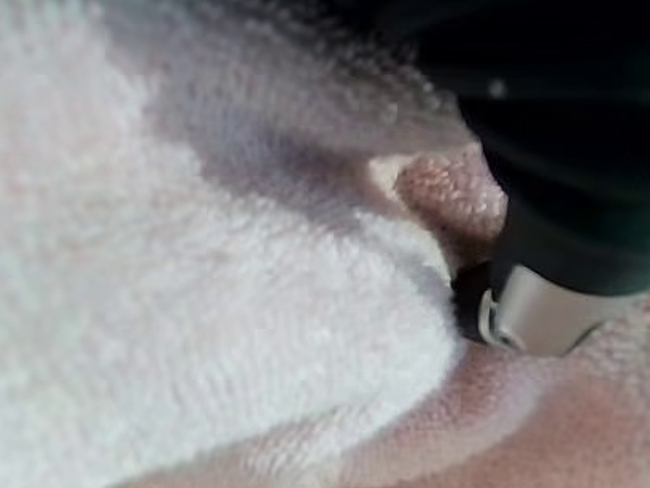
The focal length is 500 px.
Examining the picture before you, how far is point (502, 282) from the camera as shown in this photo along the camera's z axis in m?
0.094

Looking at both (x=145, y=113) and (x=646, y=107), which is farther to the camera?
(x=145, y=113)

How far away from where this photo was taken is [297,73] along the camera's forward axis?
3.58 inches

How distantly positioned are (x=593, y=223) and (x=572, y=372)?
5.7 cm

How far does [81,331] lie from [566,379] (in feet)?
0.348

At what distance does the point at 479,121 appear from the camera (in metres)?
0.070

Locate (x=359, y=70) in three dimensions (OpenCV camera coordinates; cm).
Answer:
(0.6, -3.0, 9.1)

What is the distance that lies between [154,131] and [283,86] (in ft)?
0.083

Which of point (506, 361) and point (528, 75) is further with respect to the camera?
point (506, 361)

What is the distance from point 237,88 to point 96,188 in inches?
1.28

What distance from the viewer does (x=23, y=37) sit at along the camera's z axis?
79 millimetres

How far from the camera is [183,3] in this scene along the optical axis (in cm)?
8.2

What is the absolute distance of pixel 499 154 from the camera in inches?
2.89

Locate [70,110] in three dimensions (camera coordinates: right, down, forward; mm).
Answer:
(-44, -23, 88)

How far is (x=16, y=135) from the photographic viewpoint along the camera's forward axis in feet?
0.283

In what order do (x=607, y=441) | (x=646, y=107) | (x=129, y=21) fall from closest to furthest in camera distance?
1. (x=646, y=107)
2. (x=129, y=21)
3. (x=607, y=441)

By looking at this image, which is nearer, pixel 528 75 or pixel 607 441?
pixel 528 75

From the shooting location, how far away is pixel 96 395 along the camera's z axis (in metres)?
0.102

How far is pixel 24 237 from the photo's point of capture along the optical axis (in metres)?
0.093

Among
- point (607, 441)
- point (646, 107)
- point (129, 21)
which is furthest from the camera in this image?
point (607, 441)

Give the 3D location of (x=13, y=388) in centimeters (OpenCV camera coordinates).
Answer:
(-6.3, 2.9, 9.8)

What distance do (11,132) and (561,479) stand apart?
132 millimetres
